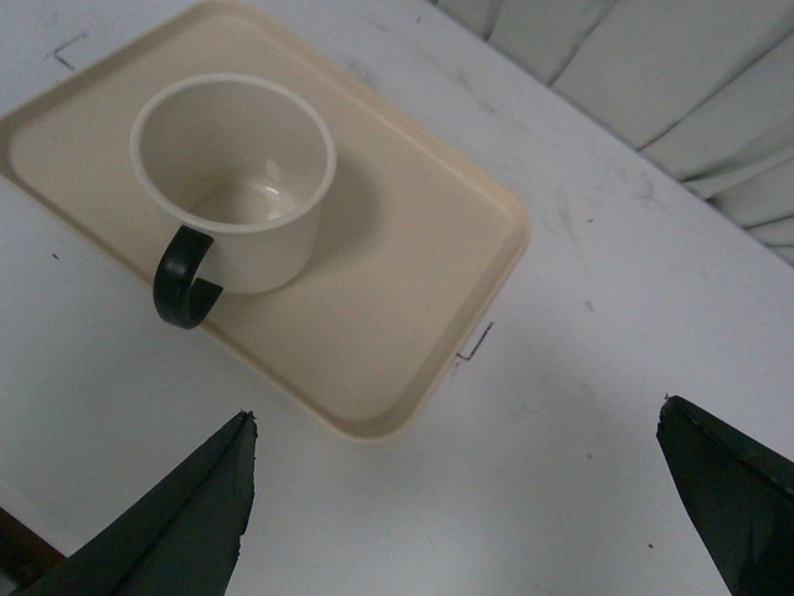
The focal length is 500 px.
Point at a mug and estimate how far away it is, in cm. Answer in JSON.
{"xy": [232, 154], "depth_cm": 30.4}
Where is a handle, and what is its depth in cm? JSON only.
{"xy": [186, 298], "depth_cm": 23.4}
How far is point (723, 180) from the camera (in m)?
0.413
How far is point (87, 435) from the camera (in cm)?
25.5
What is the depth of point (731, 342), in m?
0.392
